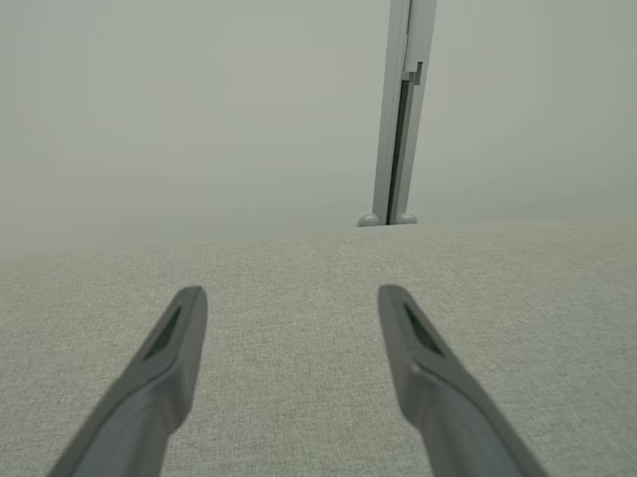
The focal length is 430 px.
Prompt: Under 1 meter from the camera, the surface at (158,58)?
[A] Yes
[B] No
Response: [A] Yes

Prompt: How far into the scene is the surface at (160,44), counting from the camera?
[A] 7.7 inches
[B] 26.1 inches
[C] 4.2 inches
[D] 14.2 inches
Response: [B] 26.1 inches

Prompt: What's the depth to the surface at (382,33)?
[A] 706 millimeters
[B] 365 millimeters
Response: [A] 706 millimeters

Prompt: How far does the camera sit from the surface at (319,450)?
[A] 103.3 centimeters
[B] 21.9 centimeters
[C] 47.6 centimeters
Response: [B] 21.9 centimeters

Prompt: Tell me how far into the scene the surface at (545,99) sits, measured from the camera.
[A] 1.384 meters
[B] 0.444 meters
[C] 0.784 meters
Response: [C] 0.784 meters

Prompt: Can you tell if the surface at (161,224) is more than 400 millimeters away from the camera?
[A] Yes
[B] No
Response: [A] Yes

